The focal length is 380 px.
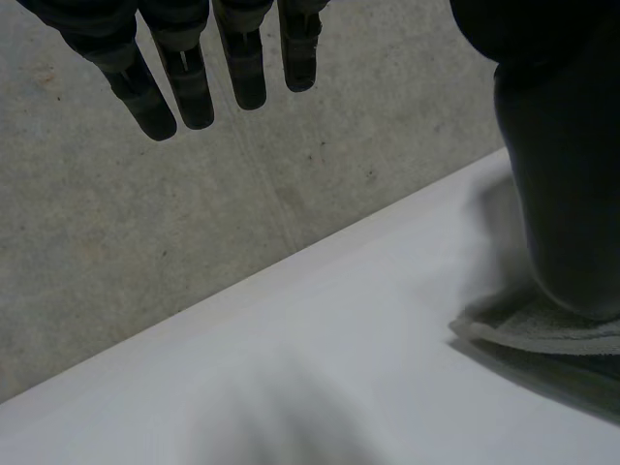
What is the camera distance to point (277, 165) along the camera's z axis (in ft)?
2.274

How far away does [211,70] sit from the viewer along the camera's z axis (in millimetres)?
639

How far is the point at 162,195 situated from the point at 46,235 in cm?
17.3

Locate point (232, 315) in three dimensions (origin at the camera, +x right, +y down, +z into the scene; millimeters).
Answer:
(-105, 107, 511)

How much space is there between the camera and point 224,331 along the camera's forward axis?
466 millimetres

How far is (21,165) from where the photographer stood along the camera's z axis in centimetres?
54.1

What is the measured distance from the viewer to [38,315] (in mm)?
558

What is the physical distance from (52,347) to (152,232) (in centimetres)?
22.4

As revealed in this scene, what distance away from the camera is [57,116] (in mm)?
555

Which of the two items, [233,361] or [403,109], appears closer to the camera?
[233,361]

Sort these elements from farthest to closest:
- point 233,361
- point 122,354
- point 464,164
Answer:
point 464,164 → point 122,354 → point 233,361

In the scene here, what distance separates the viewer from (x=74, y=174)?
56.7cm

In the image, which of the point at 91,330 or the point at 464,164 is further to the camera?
the point at 464,164

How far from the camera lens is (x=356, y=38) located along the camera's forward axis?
743 mm

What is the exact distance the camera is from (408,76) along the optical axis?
795 mm

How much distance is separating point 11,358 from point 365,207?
0.634 metres

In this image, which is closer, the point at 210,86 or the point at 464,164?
the point at 210,86

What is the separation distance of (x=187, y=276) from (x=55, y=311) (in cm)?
19.6

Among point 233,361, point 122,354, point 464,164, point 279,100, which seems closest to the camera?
point 233,361

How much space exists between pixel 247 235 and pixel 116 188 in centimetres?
22.2

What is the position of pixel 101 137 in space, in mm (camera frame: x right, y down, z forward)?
(-322, -152, 579)

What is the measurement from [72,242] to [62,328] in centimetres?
13.2

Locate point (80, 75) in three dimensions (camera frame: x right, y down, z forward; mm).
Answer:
(-344, -241, 564)
